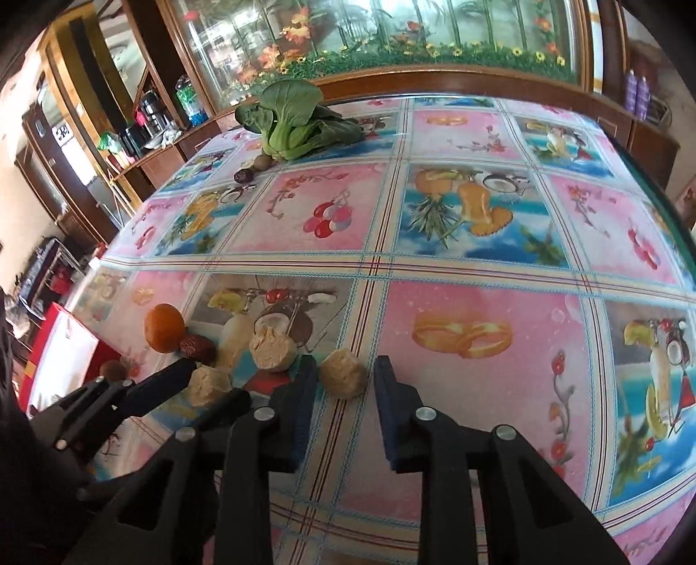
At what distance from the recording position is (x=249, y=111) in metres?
0.255

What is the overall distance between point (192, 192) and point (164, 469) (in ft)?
1.238

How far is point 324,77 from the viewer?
0.815 metres

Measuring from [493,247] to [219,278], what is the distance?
0.194 metres

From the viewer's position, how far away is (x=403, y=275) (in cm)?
15.1

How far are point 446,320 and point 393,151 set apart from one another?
0.196 m

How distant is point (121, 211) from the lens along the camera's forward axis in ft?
4.920

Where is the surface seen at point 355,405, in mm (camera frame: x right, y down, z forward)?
(5, 51, 116)

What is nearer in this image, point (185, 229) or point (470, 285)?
point (470, 285)

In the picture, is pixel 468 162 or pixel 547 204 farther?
pixel 468 162

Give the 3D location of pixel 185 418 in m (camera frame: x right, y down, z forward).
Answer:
(-0.097, 0.076, 0.129)

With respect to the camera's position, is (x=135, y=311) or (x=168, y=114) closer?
(x=135, y=311)

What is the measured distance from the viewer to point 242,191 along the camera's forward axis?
0.273 metres

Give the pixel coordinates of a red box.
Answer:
(56, 348)

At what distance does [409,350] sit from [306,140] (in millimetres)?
263

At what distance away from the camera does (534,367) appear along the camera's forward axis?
0.335 feet

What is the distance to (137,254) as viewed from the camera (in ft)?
0.878

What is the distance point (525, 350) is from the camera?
4.26 inches
